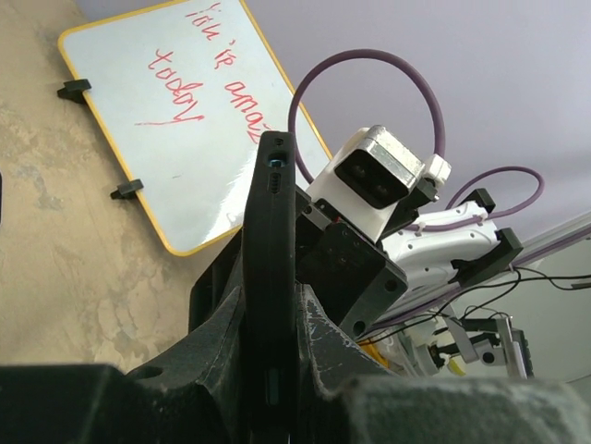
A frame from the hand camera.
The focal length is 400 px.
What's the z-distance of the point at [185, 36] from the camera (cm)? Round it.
58cm.
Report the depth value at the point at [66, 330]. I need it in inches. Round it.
14in.
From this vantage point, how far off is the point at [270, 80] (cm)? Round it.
61cm.
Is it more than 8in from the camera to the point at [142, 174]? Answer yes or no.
Yes.
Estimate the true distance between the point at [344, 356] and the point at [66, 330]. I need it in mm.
367mm.
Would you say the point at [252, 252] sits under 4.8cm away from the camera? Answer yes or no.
No.
